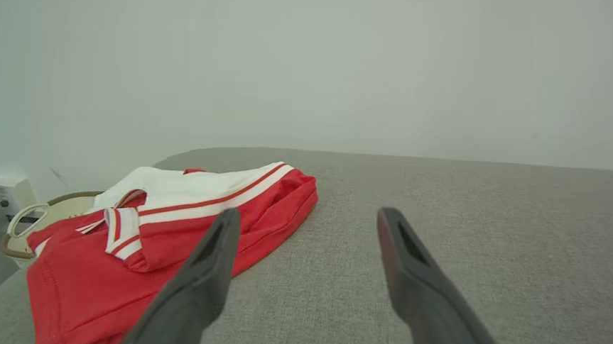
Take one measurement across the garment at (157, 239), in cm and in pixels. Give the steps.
Real size ≈ 21.8 cm
Opposite edges: (34, 319), (275, 163)
Apparent size = √((275 − 34)² + (319 − 163)²) = 287 px
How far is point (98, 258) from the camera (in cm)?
23.1
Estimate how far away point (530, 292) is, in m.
0.236
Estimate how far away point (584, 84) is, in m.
0.536
